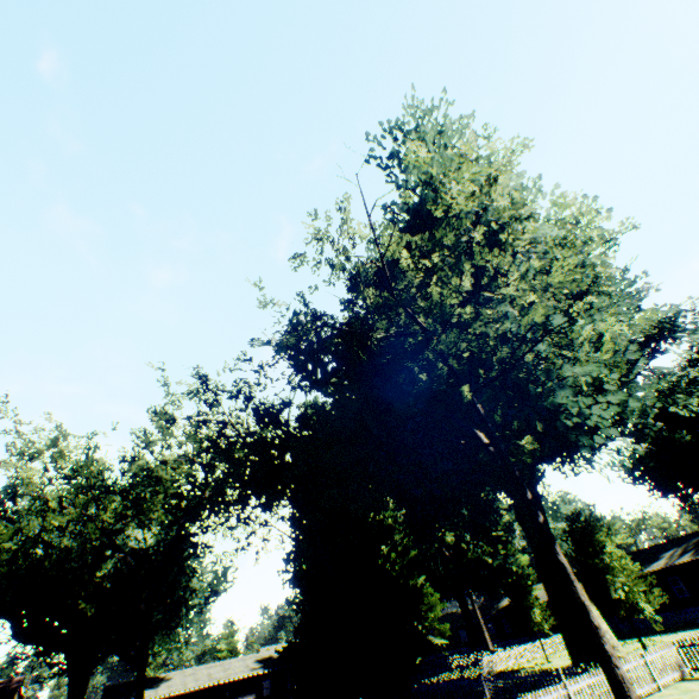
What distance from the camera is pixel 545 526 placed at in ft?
43.4

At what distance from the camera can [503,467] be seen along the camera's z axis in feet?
49.5

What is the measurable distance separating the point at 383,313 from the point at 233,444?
11.6 meters

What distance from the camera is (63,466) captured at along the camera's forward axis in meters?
28.9

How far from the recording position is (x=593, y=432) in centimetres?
2351

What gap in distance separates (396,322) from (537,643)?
135 ft

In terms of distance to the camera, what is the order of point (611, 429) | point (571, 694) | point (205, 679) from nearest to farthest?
point (571, 694)
point (611, 429)
point (205, 679)

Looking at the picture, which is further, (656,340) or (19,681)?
(19,681)

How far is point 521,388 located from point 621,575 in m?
12.3

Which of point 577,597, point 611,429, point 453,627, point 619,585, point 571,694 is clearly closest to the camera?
point 577,597

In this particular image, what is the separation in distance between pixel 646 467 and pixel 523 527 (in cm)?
3135

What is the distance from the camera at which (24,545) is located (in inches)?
1260

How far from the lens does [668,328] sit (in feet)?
109

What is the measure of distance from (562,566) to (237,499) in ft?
60.7

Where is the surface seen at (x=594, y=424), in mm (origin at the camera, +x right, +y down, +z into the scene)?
(15184, 4729, 23092)

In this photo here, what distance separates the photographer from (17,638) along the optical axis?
37090 millimetres

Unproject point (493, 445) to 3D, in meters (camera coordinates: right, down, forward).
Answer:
(5.66, 3.78, 14.66)

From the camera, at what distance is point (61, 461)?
29387 millimetres

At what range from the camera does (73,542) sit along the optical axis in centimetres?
3521

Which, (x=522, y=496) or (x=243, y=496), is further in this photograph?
(x=243, y=496)

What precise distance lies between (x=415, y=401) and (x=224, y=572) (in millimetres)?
44726

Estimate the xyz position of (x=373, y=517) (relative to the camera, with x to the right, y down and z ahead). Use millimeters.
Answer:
(2177, 14830, 32832)

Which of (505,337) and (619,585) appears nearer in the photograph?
(505,337)
